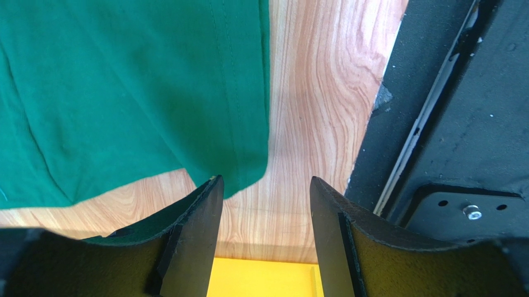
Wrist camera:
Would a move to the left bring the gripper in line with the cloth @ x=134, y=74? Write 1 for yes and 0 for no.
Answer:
1
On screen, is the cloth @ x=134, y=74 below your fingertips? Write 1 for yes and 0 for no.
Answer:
0.
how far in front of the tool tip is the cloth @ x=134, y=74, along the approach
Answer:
About 3.9 cm.
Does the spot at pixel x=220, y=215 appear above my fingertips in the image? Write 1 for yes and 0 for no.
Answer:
0.
